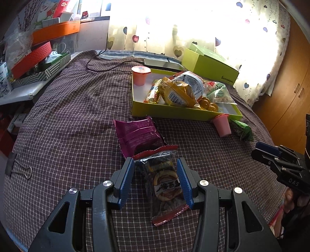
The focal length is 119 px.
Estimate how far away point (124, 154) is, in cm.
14.7
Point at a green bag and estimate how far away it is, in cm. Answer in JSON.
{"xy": [242, 130], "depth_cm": 22.2}
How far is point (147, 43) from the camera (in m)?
0.507
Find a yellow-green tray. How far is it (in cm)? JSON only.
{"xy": [170, 113], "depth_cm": 21.5}
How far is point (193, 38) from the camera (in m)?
0.527
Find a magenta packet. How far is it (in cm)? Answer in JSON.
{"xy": [138, 136], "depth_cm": 15.2}
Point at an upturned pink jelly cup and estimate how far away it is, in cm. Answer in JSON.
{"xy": [222, 126], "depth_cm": 21.6}
